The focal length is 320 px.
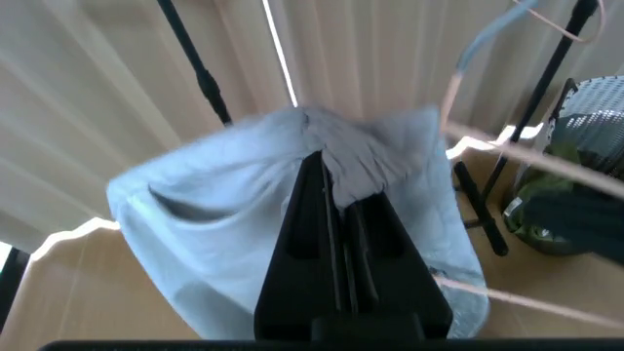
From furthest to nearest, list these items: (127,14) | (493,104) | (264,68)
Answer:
(493,104) → (264,68) → (127,14)

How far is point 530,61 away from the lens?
105.5 centimetres

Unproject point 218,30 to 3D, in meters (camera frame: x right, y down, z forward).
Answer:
(-0.244, -0.385, 0.837)

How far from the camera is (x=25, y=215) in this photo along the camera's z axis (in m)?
1.344

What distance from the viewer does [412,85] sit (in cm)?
104.5

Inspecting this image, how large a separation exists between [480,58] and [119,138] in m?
1.211

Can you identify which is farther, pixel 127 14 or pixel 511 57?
pixel 511 57

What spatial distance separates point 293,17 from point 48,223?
143.0 cm

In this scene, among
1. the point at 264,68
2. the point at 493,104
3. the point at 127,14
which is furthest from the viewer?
the point at 493,104

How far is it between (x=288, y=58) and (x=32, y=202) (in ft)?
3.942

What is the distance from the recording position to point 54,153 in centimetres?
106.6

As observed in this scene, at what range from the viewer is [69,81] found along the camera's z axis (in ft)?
2.847

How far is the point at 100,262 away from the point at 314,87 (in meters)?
1.223

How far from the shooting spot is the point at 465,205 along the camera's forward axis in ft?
4.110

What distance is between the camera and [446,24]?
2.928 feet

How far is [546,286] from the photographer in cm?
105.6

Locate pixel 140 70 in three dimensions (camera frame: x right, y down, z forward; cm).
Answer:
(-46.9, -29.2, 87.2)

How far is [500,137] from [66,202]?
1843mm

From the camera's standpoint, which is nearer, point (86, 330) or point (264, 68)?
point (264, 68)

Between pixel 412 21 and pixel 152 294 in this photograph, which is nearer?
pixel 412 21

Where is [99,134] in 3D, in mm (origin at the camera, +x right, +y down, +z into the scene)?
(-691, -140, 1033)

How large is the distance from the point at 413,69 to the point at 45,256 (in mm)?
1768

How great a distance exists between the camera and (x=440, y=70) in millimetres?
1021
